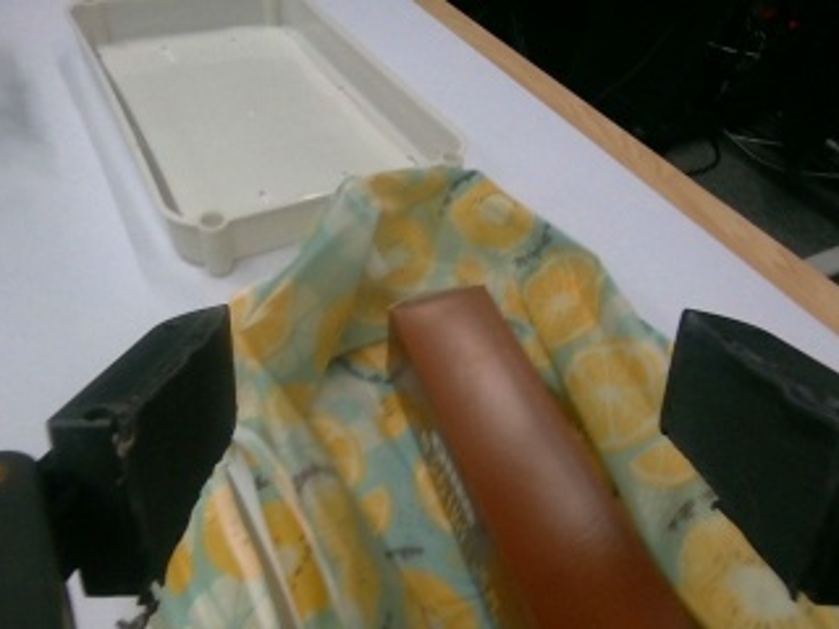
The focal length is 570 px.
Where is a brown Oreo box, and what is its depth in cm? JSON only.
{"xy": [557, 556], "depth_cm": 19.3}
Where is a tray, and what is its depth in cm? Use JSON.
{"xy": [263, 111], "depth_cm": 46.0}
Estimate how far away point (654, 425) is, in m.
0.225
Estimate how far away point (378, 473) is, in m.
0.263
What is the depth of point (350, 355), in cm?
30.5
